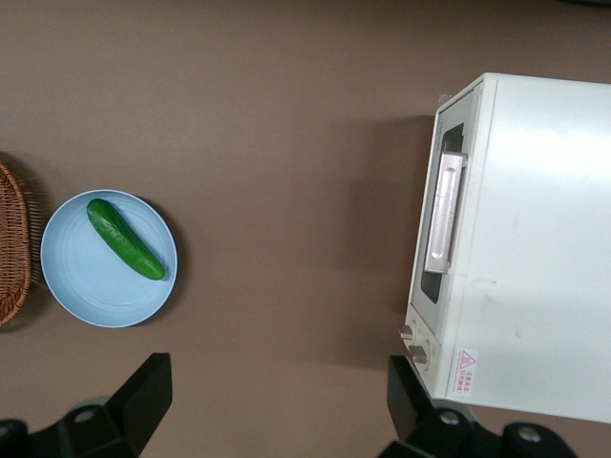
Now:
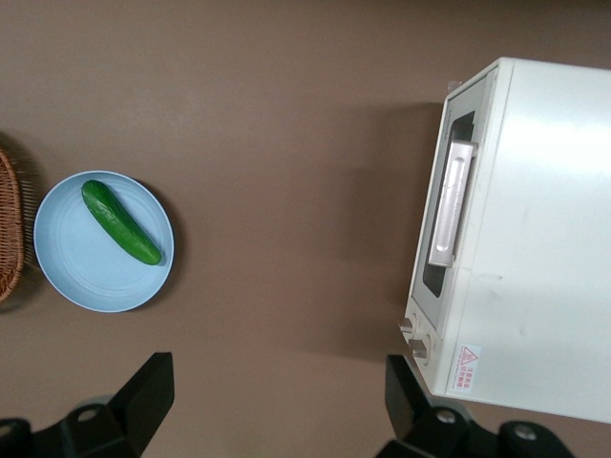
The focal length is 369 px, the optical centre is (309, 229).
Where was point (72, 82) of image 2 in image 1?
[76, 105]
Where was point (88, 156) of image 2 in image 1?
[92, 175]
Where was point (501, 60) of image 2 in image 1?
[486, 75]
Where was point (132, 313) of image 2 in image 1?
[137, 328]
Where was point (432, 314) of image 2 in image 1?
[431, 320]
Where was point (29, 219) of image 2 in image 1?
[35, 239]
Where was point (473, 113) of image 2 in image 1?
[462, 125]
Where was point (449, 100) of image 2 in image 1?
[439, 113]
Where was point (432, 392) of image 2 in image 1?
[433, 396]
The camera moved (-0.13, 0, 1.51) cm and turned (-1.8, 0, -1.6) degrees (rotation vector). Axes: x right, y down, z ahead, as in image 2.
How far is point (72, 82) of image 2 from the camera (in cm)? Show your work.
In image 1: (76, 105)
Lens distortion: small
With the camera's turn undone = (76, 105) rotated by (1.8, 0, 1.6) degrees = (77, 85)
Shift in x = 77 − 72 = 5 px, too small to triangulate
Depth ≈ 56.7 cm
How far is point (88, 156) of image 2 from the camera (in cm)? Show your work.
In image 1: (92, 175)
Lens distortion: small
With the camera's turn undone = (92, 175) rotated by (1.8, 0, 1.6) degrees = (93, 157)
Shift in x = 93 − 88 = 5 px, too small to triangulate
Depth ≈ 58.0 cm
